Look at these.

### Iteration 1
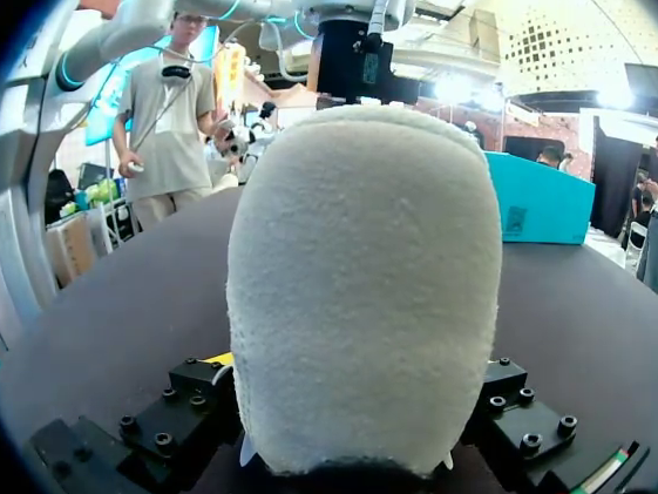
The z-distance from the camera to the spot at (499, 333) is 14.6 centimetres.
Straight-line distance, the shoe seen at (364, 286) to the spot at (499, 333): 16.8 centimetres.

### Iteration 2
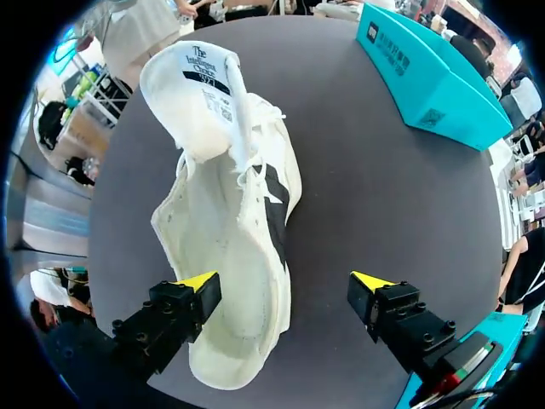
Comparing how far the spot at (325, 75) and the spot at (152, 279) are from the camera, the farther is the spot at (325, 75).
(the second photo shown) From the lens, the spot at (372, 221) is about 20.0 centimetres away.
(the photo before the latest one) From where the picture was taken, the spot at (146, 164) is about 73.1 centimetres away.

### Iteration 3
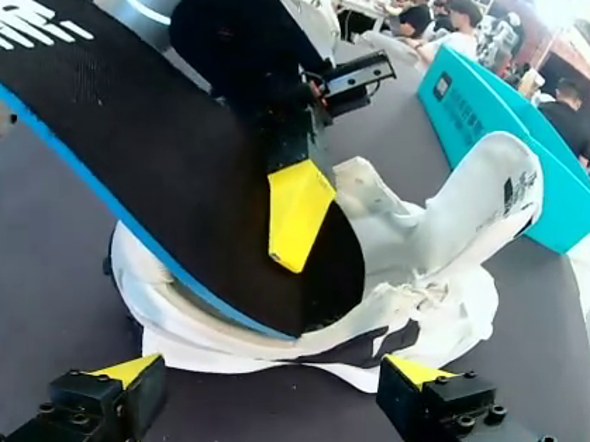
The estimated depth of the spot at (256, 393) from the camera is 16.9 centimetres.
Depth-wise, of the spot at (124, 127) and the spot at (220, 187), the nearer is the spot at (124, 127).
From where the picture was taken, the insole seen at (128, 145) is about 6.7 centimetres away.
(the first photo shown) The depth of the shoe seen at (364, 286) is 4.6 centimetres.
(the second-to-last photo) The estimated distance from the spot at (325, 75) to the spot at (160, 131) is 31.5 centimetres.
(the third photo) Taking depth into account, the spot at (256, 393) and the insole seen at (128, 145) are 16.8 centimetres apart.
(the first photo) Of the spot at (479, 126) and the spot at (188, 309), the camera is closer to the spot at (188, 309).
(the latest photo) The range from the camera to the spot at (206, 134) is 9.6 centimetres.
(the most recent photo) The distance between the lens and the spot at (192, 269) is 7.3 centimetres.
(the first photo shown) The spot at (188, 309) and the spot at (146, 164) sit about 89.4 centimetres from each other.
